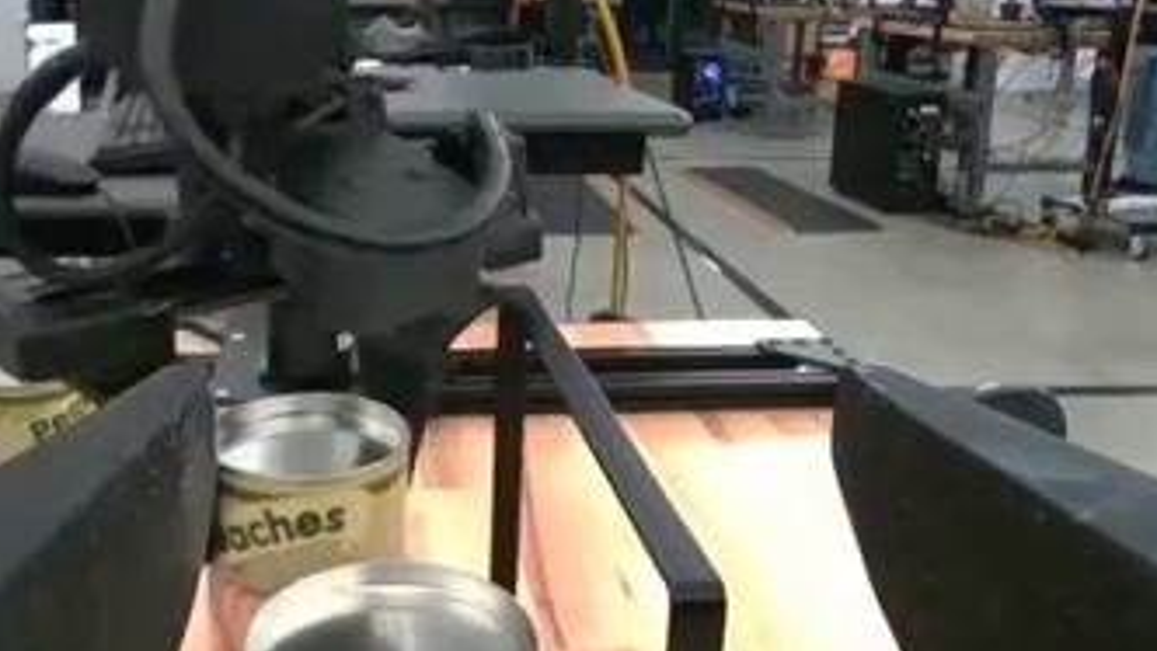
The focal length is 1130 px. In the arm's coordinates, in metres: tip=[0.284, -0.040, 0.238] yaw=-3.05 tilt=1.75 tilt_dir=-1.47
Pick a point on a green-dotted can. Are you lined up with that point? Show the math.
Green-dotted can: pixel (315, 447)
Spot straight below the gripper: below the picture
Offset right in the picture: about -0.044 m
Offset up in the picture: about 0.232 m
Picture right, in the arm's axes = (cos(yaw), sin(yaw)) = (cos(-3.05), sin(-3.05)) = (-0.996, -0.091)
Picture up, in the arm's axes = (-sin(yaw), cos(yaw)) = (0.091, -0.996)
Move = offset right * picture right + offset up * picture up = -0.044 * (-0.996, -0.091) + 0.232 * (0.091, -0.996) = (0.065, -0.227) m
New position = tip + move = (0.284, -0.040) + (0.065, -0.227) = (0.349, -0.267) m
Length of the move = sqrt(0.065^2 + (-0.227)^2) = 0.236 m
Lined up (within 0.02 m)? 0.236 >= 0.02, so no
